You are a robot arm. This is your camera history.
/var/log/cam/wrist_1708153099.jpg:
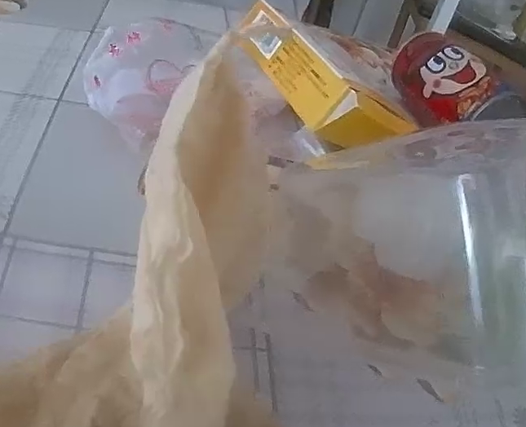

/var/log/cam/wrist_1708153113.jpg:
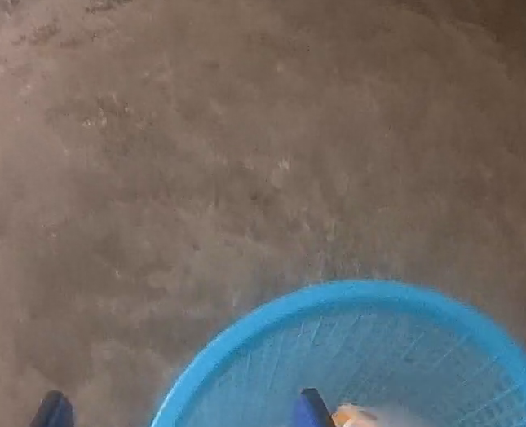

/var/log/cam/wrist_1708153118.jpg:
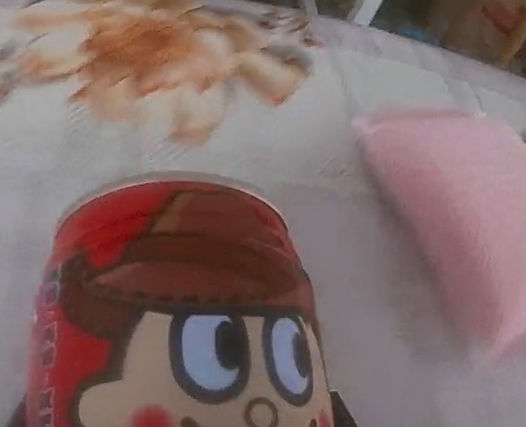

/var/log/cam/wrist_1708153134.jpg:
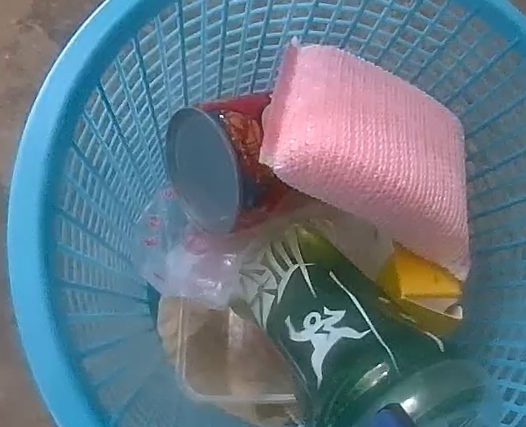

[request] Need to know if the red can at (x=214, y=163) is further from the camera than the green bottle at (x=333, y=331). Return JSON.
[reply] {"result": true}
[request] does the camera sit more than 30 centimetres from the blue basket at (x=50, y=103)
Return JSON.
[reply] {"result": false}
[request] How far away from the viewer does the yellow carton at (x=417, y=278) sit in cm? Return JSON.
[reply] {"result_cm": 22}
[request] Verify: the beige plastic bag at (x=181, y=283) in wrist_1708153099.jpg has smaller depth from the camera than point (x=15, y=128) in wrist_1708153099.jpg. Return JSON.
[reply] {"result": true}
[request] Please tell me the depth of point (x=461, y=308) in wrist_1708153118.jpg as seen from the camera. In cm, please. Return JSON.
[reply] {"result_cm": 18}
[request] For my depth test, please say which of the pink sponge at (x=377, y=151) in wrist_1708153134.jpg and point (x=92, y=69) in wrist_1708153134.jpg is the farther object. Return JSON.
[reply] {"result": "pink sponge at (x=377, y=151) in wrist_1708153134.jpg"}
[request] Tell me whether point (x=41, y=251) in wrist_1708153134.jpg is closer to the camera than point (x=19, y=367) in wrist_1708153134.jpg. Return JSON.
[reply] {"result": true}
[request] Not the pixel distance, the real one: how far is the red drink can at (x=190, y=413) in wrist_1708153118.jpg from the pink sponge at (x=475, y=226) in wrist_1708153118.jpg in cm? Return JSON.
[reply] {"result_cm": 15}
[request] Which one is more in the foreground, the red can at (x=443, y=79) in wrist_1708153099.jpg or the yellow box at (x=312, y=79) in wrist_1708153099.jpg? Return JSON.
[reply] {"result": "yellow box"}
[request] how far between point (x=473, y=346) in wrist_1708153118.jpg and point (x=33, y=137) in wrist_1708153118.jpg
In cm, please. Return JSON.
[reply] {"result_cm": 19}
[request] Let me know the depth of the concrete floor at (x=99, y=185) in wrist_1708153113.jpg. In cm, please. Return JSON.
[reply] {"result_cm": 54}
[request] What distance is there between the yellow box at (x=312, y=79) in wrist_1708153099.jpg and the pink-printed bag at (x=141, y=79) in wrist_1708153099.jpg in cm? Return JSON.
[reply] {"result_cm": 9}
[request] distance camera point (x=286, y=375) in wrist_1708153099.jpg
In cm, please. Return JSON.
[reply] {"result_cm": 16}
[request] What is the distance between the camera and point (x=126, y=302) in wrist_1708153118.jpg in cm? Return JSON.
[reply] {"result_cm": 8}
